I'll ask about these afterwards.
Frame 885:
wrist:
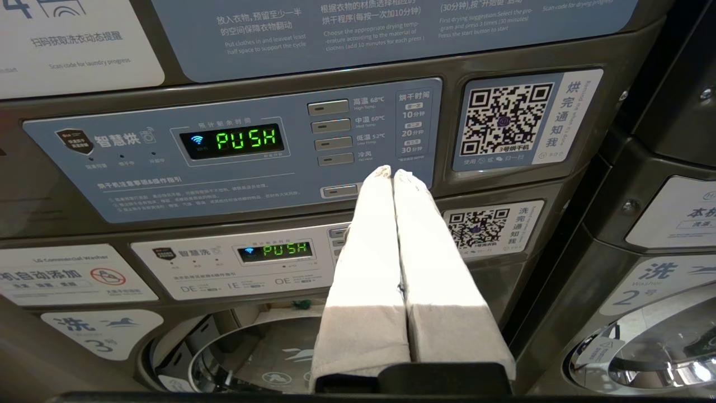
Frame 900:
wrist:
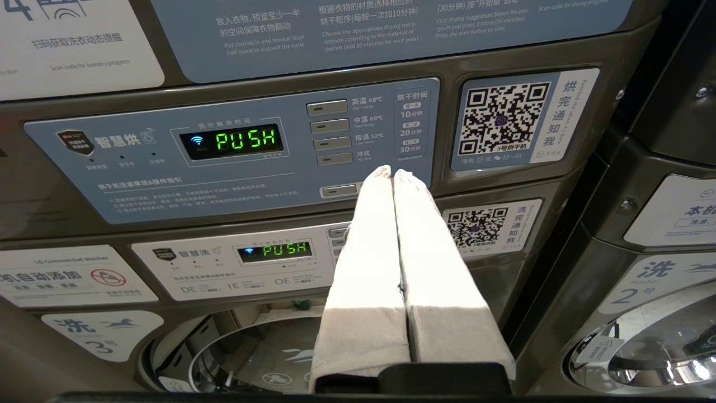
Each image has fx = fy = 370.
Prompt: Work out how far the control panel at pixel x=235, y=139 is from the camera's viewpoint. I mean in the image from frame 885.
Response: 26.1 cm

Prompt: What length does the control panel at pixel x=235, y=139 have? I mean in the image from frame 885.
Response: 27.8 cm

